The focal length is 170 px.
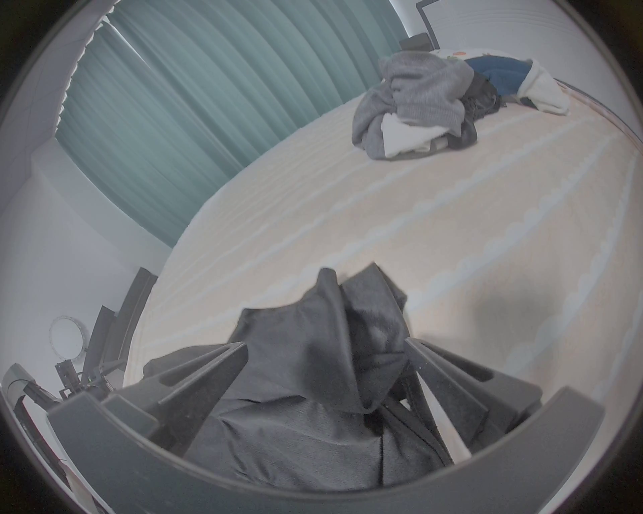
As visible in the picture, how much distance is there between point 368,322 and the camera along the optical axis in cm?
11.6

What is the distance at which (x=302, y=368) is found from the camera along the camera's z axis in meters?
0.105

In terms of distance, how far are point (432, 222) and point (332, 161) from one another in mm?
268

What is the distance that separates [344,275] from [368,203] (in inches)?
3.92

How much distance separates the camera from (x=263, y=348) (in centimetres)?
13.6

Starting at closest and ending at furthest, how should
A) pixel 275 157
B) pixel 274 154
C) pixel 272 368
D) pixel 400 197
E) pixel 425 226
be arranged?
pixel 272 368 < pixel 425 226 < pixel 400 197 < pixel 275 157 < pixel 274 154

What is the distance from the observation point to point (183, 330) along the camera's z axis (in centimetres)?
28.5

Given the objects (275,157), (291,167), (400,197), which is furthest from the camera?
(275,157)

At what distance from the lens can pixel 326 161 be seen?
1.170 ft

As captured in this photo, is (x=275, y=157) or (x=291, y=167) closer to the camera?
(x=291, y=167)

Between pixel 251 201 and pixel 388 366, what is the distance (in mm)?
510

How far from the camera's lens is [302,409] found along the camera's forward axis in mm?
95

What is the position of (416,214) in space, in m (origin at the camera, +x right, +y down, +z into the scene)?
(0.098, -0.044, 0.163)

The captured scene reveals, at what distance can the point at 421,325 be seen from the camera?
110mm

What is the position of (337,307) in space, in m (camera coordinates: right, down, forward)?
(0.012, 0.035, 0.120)

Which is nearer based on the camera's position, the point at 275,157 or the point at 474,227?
the point at 474,227

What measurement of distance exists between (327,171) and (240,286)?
0.263 metres

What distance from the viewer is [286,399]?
0.106 meters

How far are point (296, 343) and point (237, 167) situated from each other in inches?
65.66

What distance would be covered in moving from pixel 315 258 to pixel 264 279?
0.083m

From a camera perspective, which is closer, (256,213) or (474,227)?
(474,227)

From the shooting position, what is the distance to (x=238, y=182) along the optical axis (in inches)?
32.34

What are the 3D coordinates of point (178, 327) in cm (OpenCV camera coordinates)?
(-31.9, 15.6, 30.5)
